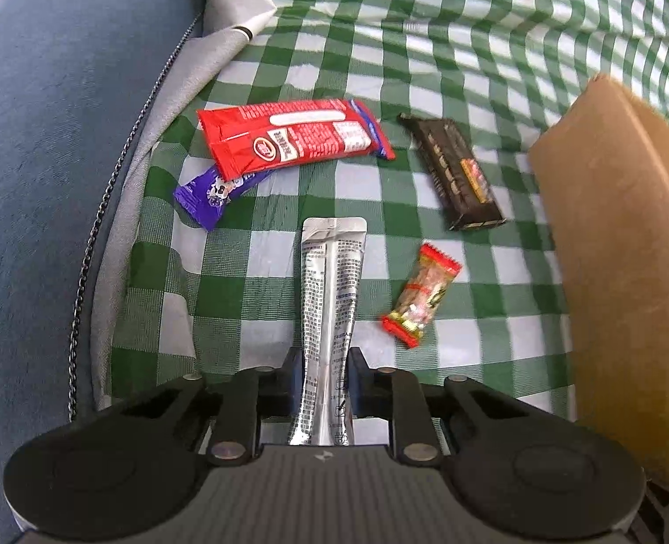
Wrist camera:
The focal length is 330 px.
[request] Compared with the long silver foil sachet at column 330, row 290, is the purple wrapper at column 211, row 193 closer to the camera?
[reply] no
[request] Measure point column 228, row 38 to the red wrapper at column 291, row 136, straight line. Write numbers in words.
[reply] twelve centimetres
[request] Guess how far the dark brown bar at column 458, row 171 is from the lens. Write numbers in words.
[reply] twenty-three centimetres
